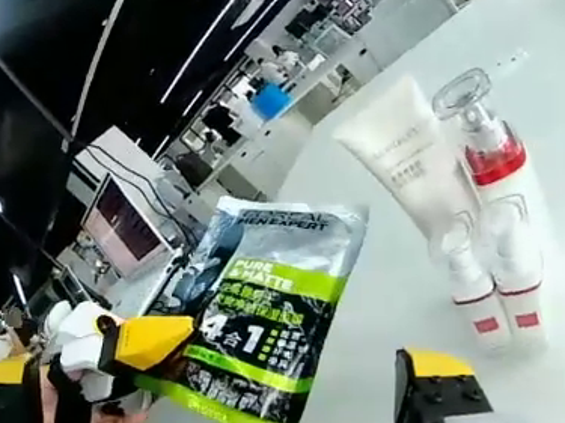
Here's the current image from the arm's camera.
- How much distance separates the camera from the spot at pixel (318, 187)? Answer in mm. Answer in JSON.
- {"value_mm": 714}
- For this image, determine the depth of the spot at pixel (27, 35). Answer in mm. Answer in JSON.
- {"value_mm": 1588}
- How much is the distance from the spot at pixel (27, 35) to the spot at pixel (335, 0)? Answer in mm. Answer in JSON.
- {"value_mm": 4134}
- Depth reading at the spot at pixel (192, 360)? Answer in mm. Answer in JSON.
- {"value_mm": 139}
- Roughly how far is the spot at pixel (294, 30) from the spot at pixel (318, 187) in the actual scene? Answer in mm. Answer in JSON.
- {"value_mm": 4895}
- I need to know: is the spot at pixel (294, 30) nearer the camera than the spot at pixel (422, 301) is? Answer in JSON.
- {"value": false}
